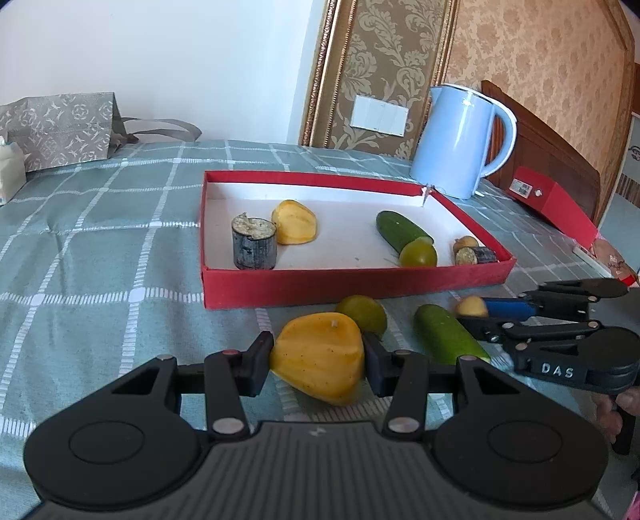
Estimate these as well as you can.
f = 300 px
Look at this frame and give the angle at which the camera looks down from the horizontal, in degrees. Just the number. 33
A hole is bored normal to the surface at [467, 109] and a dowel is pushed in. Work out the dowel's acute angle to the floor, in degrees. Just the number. 3
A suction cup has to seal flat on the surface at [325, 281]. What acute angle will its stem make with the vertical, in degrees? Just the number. 86
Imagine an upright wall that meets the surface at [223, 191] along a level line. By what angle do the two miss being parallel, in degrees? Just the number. 18
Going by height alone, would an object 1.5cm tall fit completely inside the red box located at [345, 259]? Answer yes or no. yes
